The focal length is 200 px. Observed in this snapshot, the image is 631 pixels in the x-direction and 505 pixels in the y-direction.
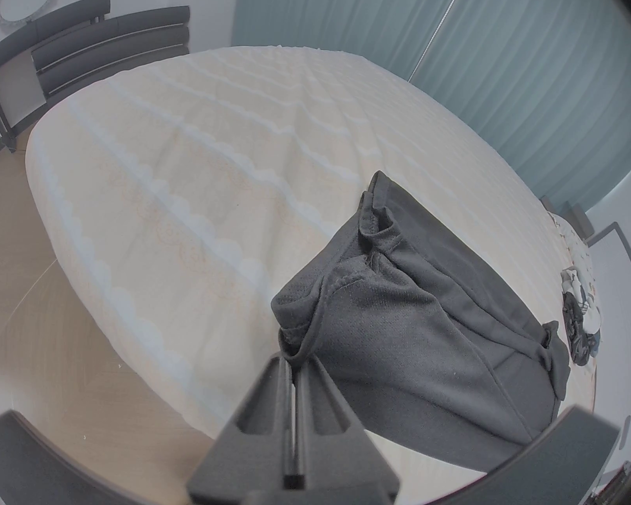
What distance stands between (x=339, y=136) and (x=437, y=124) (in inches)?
19.34

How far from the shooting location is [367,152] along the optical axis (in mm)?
254

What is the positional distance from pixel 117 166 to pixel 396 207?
277mm

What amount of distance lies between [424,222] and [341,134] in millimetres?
159

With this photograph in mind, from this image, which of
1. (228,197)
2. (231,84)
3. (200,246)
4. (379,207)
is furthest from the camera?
(231,84)

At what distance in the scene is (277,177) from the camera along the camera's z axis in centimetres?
17.8

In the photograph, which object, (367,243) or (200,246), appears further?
(367,243)

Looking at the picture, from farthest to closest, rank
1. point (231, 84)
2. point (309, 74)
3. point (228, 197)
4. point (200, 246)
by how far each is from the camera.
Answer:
point (309, 74)
point (231, 84)
point (228, 197)
point (200, 246)

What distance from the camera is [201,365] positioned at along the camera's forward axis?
0.308ft

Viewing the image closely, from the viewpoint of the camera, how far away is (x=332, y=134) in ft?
0.820

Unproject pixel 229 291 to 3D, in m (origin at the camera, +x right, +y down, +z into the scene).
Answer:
(-0.053, 0.025, 0.119)

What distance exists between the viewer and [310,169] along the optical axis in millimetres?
202

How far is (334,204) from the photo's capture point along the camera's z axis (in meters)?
0.188

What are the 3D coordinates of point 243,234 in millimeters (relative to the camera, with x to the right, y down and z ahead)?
(-52, -13, 141)

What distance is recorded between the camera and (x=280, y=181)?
177mm

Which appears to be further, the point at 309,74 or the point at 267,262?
the point at 309,74

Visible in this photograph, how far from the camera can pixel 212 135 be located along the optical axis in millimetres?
182

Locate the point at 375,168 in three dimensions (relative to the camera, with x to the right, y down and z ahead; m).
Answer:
(0.076, -0.103, 0.239)

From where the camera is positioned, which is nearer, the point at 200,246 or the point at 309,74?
the point at 200,246

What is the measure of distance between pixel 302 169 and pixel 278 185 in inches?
1.57

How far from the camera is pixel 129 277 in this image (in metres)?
0.099

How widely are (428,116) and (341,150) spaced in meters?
0.513

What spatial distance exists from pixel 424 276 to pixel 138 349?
0.727 feet
